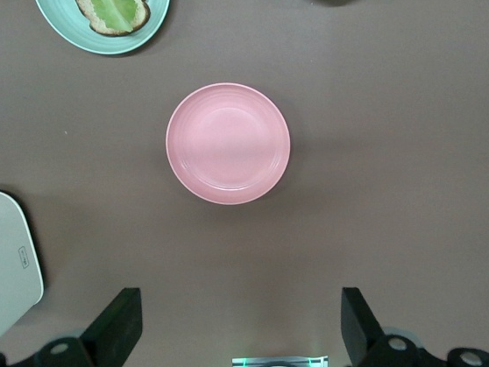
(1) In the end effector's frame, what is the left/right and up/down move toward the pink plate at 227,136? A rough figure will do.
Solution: Left: 5 centimetres, then up: 8 centimetres
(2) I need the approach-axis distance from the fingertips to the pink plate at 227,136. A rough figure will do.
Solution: About 40 centimetres
